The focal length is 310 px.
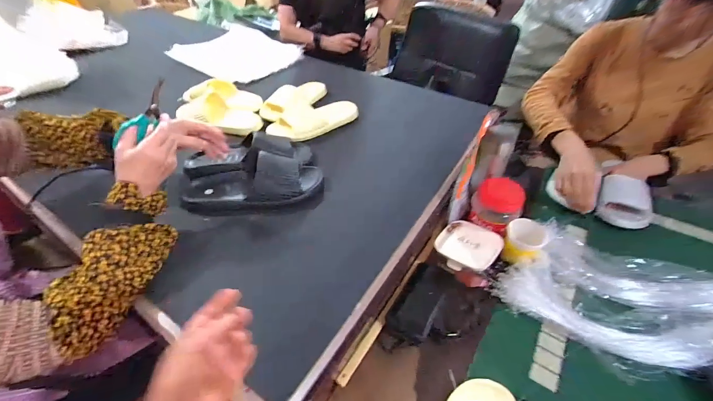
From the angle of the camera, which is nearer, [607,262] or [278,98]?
[607,262]

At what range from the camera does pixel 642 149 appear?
2.907 feet

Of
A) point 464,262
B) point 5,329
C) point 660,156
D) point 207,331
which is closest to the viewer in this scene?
point 207,331

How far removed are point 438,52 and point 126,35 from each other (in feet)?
4.183

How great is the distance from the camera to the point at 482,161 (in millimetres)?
659

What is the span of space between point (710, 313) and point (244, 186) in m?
0.943

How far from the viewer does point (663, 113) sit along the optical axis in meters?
0.849

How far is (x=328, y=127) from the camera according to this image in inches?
31.54

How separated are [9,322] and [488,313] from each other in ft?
2.200

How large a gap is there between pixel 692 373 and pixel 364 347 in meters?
0.516

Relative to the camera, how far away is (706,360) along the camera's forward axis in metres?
0.498

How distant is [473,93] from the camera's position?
1228 millimetres

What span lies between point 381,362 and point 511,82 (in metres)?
2.266

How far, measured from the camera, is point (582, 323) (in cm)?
53.2

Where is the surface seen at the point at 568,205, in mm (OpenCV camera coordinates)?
(496, 12, 731)

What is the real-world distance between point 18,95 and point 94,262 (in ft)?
2.878

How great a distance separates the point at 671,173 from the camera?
73.3 cm

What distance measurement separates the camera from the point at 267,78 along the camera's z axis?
105.6 centimetres

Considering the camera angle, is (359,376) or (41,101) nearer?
(359,376)

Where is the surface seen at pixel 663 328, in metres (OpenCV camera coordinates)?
(0.515, 0.214, 0.524)

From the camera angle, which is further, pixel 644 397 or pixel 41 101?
pixel 41 101

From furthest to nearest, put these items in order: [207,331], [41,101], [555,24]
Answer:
[555,24]
[41,101]
[207,331]

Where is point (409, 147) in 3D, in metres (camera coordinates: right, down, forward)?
(0.152, -0.153, 0.892)
